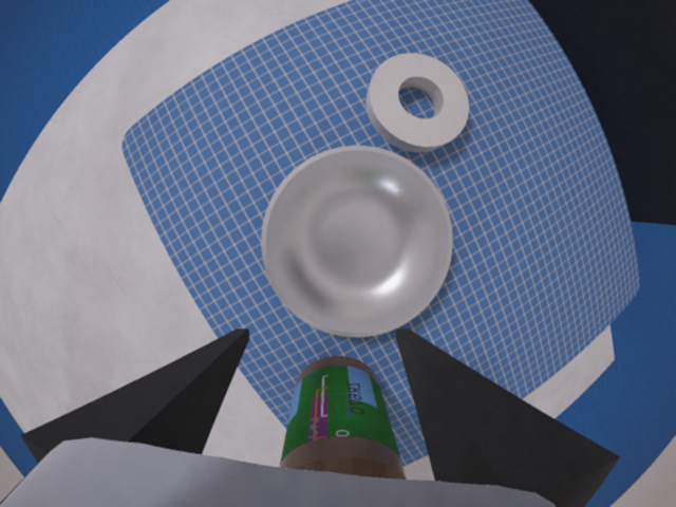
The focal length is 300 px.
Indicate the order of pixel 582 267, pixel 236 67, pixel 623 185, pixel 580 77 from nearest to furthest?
1. pixel 236 67
2. pixel 582 267
3. pixel 580 77
4. pixel 623 185

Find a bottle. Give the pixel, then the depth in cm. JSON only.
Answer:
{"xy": [340, 423], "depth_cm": 13.5}

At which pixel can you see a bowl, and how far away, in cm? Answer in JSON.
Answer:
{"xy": [356, 241], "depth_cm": 19.9}

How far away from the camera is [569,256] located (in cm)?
21.0

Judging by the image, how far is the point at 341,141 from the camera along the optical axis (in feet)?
0.637

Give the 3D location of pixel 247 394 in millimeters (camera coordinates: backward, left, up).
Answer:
(-218, 74, -116)

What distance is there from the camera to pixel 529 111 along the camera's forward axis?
193mm

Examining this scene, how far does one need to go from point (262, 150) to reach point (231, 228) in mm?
59

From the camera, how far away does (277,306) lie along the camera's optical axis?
0.208 meters

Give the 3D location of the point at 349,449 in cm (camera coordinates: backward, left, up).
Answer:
(-11.6, -0.5, -9.0)

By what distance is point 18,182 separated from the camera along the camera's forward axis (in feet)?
0.608

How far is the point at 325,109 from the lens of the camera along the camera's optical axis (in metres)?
0.191

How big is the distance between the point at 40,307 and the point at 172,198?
226 mm

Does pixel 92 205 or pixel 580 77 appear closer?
pixel 92 205

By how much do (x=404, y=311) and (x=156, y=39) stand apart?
0.985ft

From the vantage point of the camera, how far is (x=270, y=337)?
0.211 meters

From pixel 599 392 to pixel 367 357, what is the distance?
196.6 centimetres

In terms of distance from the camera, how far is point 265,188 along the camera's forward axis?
0.197 metres

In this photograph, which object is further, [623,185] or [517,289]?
[623,185]
